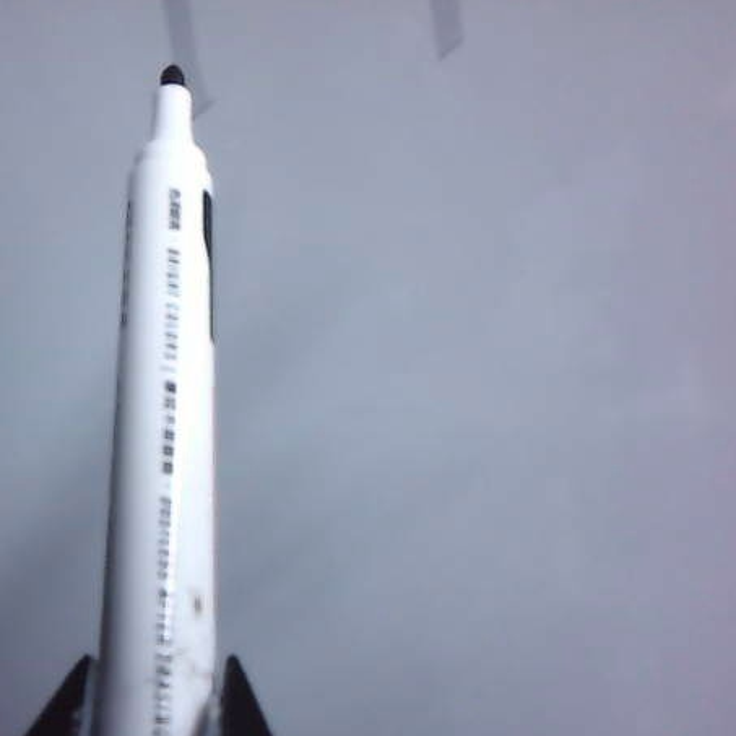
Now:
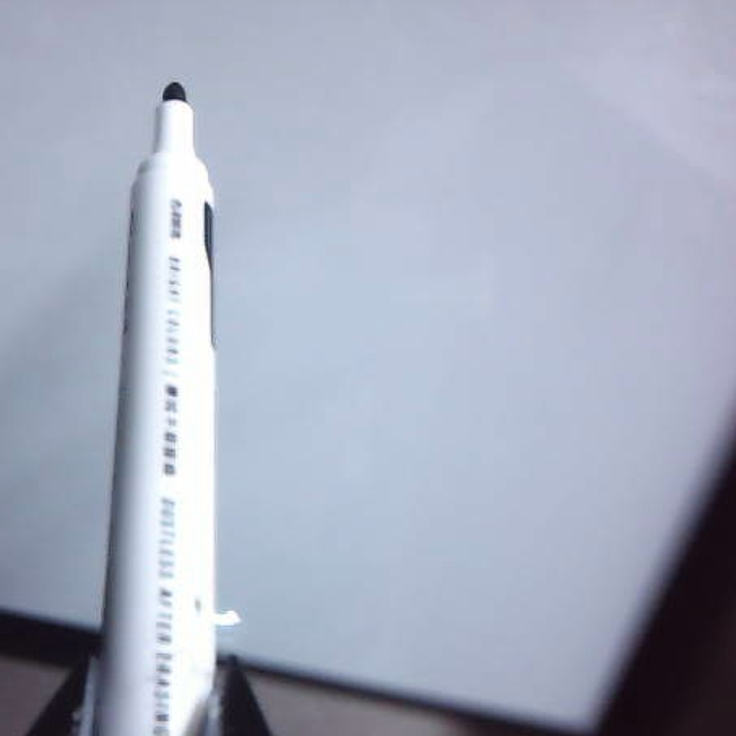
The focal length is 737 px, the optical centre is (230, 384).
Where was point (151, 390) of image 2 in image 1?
moved
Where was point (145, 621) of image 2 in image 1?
moved
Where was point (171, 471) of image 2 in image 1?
moved
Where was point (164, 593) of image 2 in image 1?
moved
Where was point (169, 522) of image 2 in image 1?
moved
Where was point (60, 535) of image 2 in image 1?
out of view
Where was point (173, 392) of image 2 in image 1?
moved
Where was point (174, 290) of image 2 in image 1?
moved
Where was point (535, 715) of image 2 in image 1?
out of view
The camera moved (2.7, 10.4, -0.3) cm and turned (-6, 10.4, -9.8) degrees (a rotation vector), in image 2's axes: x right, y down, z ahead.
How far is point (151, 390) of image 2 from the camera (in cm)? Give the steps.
Match in image 1: it moved, so can't triangulate
Depth by eye: about 10.4 cm
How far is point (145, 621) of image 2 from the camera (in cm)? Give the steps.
Match in image 1: it moved, so can't triangulate
Depth by eye: about 8.9 cm
